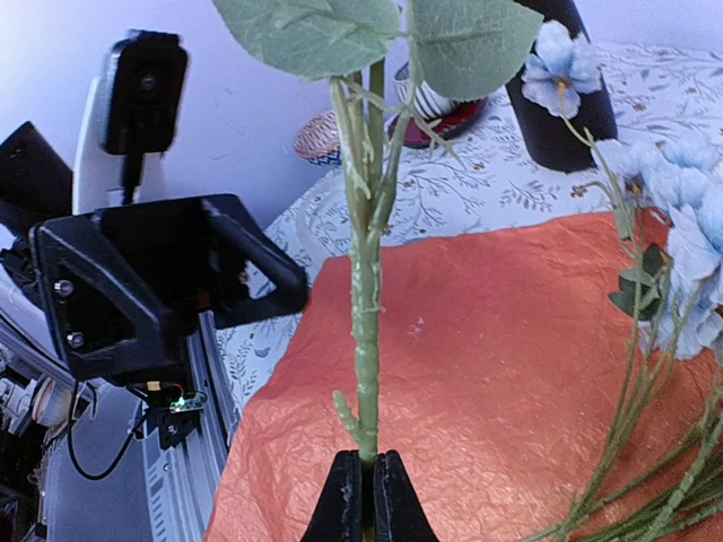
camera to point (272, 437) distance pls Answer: The camera is 30.0 cm from point (272, 437).
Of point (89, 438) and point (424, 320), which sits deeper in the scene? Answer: It would be point (89, 438).
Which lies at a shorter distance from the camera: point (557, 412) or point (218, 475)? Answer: Point (557, 412) is nearer.
